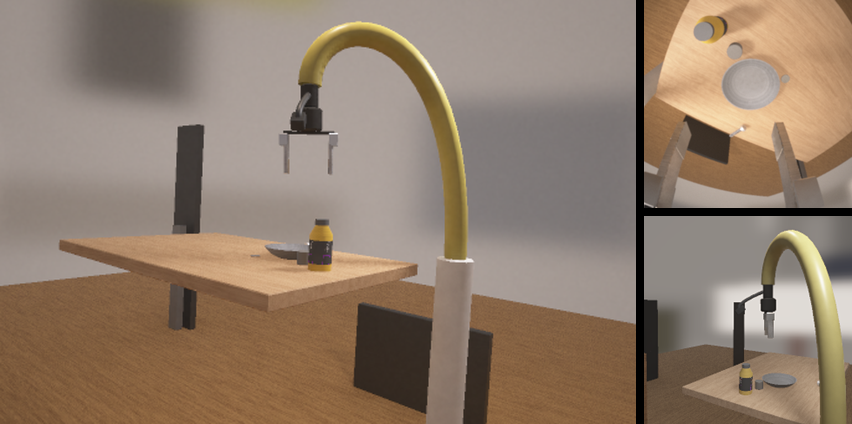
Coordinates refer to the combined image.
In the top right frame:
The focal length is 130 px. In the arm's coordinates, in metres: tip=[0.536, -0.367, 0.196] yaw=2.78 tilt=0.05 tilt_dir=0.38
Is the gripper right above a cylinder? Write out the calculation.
Cylinder: pixel (735, 50)
Where the gripper would land: (737, 65)
Offset right in the image ≈ -0.005 m
Offset up in the image ≈ 0.039 m
Image right, in the arm's axes = (cos(yaw), sin(yaw)) = (cos(2.78), sin(2.78)) = (-0.935, 0.354)
Image up, in the arm's axes = (-sin(yaw), cos(yaw)) = (-0.354, -0.935)
Move = offset right × image right + offset up × image up = -0.005 × (-0.935, 0.354) + 0.039 × (-0.354, -0.935) = (-0.009, -0.038) m
Goal = tip + move = (0.536, -0.367) + (-0.009, -0.038) = (0.527, -0.405) m
Distance to move = √((-0.009)² + (-0.038)²) = 0.039 m
Lined up (within 0.02 m)? 0.039 ≥ 0.02, so no
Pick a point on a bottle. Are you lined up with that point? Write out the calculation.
Bottle: pixel (709, 30)
Where the gripper would land: (737, 65)
Offset right in the image ≈ -0.037 m
Offset up in the image ≈ 0.092 m
Image right, in the arm's axes = (cos(yaw), sin(yaw)) = (cos(2.78), sin(2.78)) = (-0.935, 0.354)
Image up, in the arm's axes = (-sin(yaw), cos(yaw)) = (-0.354, -0.935)
Move = offset right × image right + offset up × image up = -0.037 × (-0.935, 0.354) + 0.092 × (-0.354, -0.935) = (0.002, -0.099) m
Goal = tip + move = (0.536, -0.367) + (0.002, -0.099) = (0.538, -0.466) m
Distance to move = √(0.002² + (-0.099)²) = 0.099 m
Lined up (within 0.02 m)? 0.099 ≥ 0.02, so no
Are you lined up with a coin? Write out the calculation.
Coin: pixel (785, 78)
Where the gripper would land: (737, 65)
Offset right in the image ≈ 0.125 m
Offset up in the image ≈ -0.036 m
Image right, in the arm's axes = (cos(yaw), sin(yaw)) = (cos(2.78), sin(2.78)) = (-0.935, 0.354)
Image up, in the arm's axes = (-sin(yaw), cos(yaw)) = (-0.354, -0.935)
Move = offset right × image right + offset up × image up = 0.125 × (-0.935, 0.354) + (-0.036) × (-0.354, -0.935) = (-0.104, 0.078) m
Goal = tip + move = (0.536, -0.367) + (-0.104, 0.078) = (0.432, -0.289) m
Distance to move = √((-0.104)² + 0.078²) = 0.130 m
Lined up (within 0.02 m)? 0.130 ≥ 0.02, so no
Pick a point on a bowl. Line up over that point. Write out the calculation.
Bowl: pixel (750, 84)
Where the gripper would land: (737, 65)
Offset right in the image ≈ 0.033 m
Offset up in the image ≈ -0.057 m
Image right, in the arm's axes = (cos(yaw), sin(yaw)) = (cos(2.78), sin(2.78)) = (-0.935, 0.354)
Image up, in the arm's axes = (-sin(yaw), cos(yaw)) = (-0.354, -0.935)
Move = offset right × image right + offset up × image up = 0.033 × (-0.935, 0.354) + (-0.057) × (-0.354, -0.935) = (-0.011, 0.065) m
Goal = tip + move = (0.536, -0.367) + (-0.011, 0.065) = (0.525, -0.302) m
Distance to move = √((-0.011)² + 0.065²) = 0.066 m
Already lined up (within 0.02 m)? 0.066 ≥ 0.02, so no
